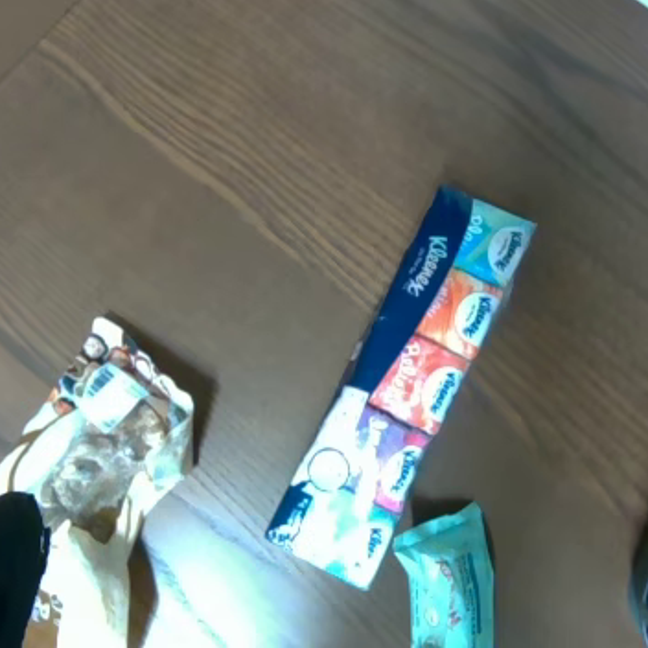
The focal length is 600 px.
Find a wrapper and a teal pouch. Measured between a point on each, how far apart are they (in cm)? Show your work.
Wrapper: pixel (100, 457), depth ≈ 41.2 cm
Teal pouch: pixel (439, 549), depth ≈ 38.7 cm
Difference in the image plane ≈ 23.5 cm
Depth difference = 41.2 − 38.7 = 2.5 cm
Straight-line distance = √(difference in the image plane² + depth difference²) = √(23.5² + 2.5²) = 23.6 cm
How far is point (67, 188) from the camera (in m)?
0.478
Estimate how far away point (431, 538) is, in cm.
39.7
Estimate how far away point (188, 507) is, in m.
0.437
